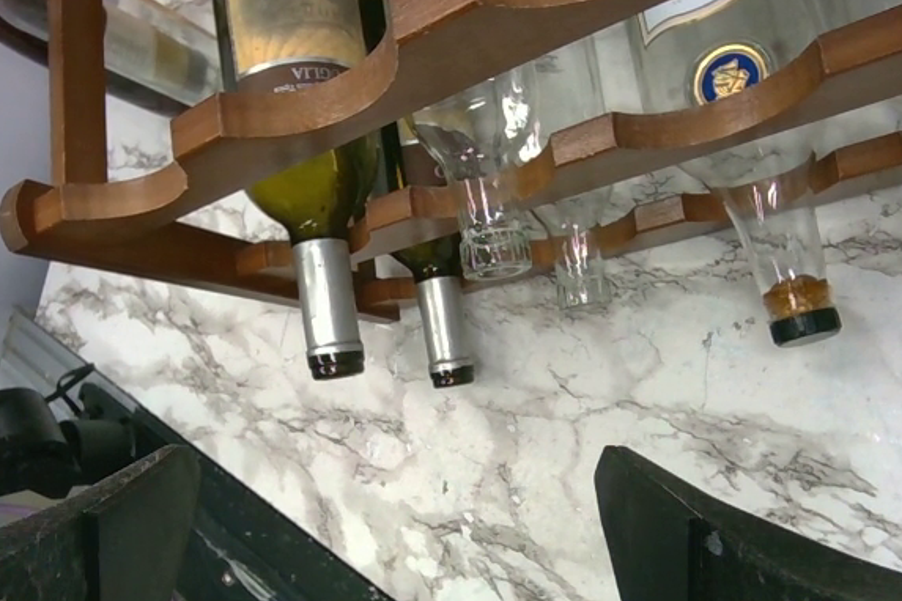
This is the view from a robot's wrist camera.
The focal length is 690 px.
Input: In the approach direction, what's the distance between the fingertips and the wine bottle at [292, 40]? I need it in centimetres. Number only.
Output: 24
Input: Forward distance along the tool axis, fingertips to the wine rack at [92, 221]? I need it in centimetres. Number only.
Output: 14
Input: side-to-side offset of the wine bottle at [292, 40] from fingertips
I need it in centimetres.
Output: 6 to the left
Input: How far across, left or right, is the wine rack at [92, 221] from the jaws? I need it in centimetres.
Output: 13 to the left
